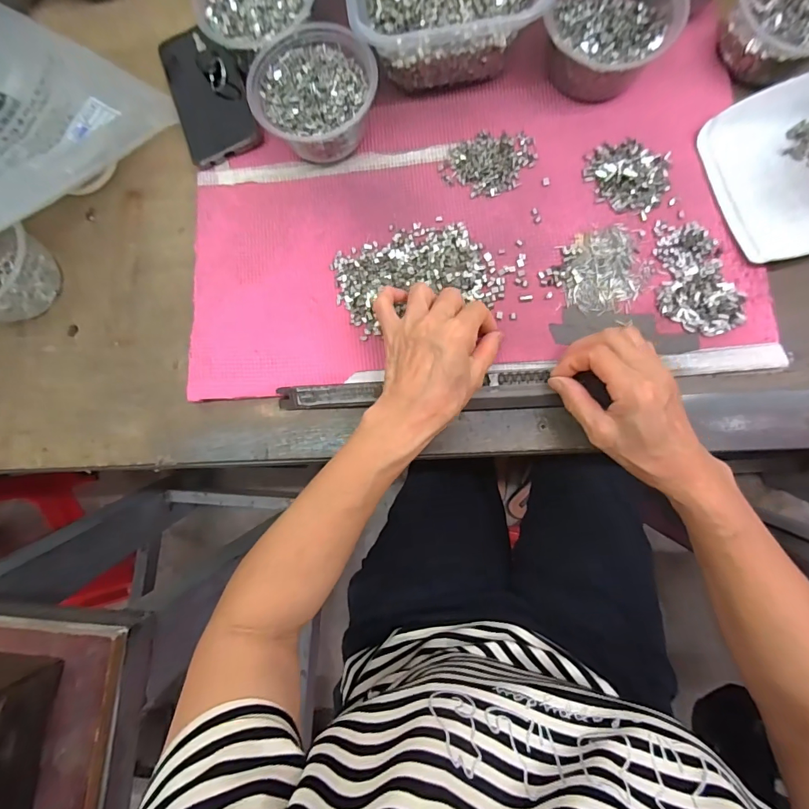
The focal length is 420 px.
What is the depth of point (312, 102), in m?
0.374
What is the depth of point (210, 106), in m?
0.425
